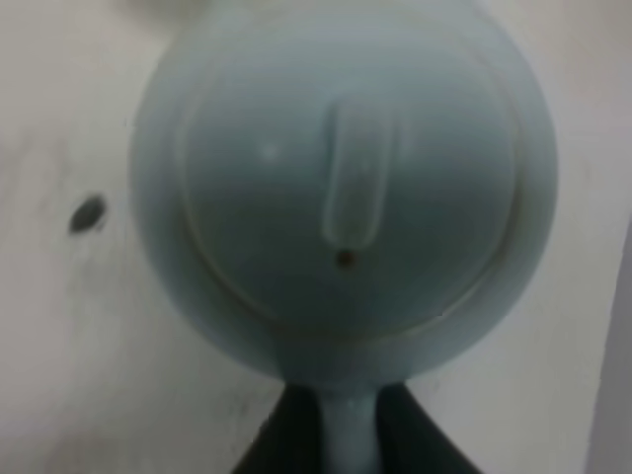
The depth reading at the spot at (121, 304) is 18 cm.
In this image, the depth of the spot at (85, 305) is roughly 18 cm.
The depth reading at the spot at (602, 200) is 37 cm.
